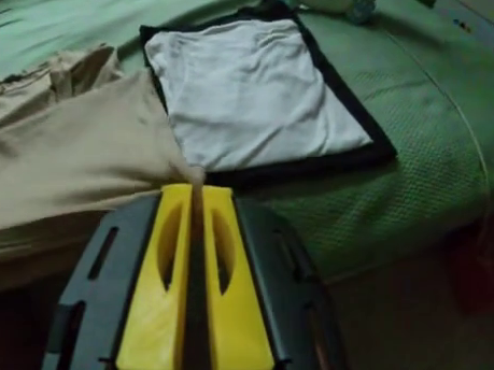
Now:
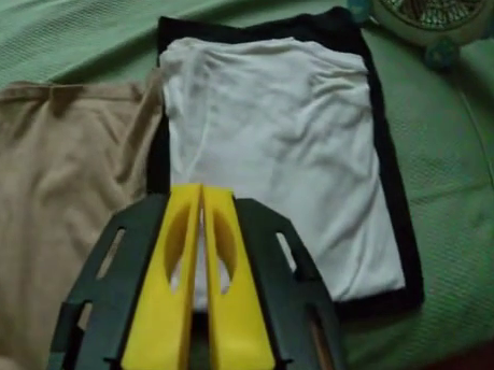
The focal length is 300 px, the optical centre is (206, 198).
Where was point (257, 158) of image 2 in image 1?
[226, 82]
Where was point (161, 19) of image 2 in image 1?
[141, 28]
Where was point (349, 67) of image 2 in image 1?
[283, 26]
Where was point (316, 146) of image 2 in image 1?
[269, 70]
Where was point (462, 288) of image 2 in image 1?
[432, 146]
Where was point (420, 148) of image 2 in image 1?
[357, 67]
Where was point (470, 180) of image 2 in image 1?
[409, 79]
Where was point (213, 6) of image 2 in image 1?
[177, 16]
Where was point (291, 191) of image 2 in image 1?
[256, 95]
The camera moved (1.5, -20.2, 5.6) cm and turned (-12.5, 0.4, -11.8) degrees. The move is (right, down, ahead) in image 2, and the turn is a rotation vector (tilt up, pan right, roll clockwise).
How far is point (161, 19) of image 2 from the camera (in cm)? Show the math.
Match in image 1: (141, 28)
Lens distortion: too large to triangulate
Estimated depth: about 38.1 cm
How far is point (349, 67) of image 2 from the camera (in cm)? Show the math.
Match in image 1: (283, 26)
Lens distortion: too large to triangulate
Estimated depth: about 36.0 cm
